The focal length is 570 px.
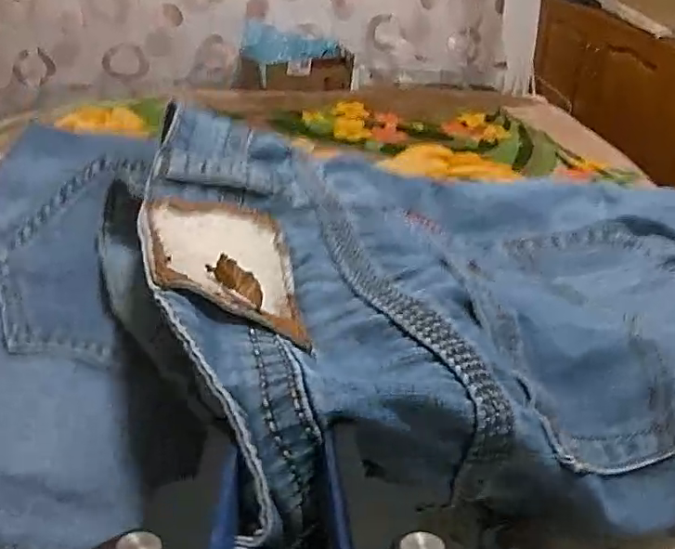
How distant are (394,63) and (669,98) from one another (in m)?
1.015

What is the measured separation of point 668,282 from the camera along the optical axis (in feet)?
0.748

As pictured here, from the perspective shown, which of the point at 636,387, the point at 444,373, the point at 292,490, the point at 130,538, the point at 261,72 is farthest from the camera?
the point at 261,72

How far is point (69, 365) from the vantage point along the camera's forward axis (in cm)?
17.0

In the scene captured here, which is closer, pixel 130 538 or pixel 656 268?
pixel 130 538

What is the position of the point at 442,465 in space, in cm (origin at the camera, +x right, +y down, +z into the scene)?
(2.8, 5.0, 14.3)

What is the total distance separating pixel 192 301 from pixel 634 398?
14.8cm

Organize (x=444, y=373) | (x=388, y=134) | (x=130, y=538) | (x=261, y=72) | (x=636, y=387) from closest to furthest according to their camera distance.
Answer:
(x=130, y=538) < (x=444, y=373) < (x=636, y=387) < (x=388, y=134) < (x=261, y=72)

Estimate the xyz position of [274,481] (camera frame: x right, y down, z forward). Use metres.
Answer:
(-0.012, 0.042, 0.112)

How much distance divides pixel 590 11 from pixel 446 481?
215.7 centimetres

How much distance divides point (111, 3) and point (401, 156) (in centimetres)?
123.8

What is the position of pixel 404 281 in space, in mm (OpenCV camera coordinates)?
(22, 2, 184)

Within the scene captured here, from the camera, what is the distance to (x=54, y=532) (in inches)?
4.90

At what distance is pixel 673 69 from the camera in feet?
4.870

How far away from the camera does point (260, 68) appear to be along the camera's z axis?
69.48 inches

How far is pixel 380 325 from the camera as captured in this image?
16.4 centimetres

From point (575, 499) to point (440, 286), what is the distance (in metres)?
0.082

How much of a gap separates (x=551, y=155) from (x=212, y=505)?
49.53 inches

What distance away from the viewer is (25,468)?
134mm

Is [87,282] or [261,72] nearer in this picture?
[87,282]

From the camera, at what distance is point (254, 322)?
146 mm

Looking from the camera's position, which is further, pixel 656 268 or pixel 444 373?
pixel 656 268

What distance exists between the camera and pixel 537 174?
1.116 m
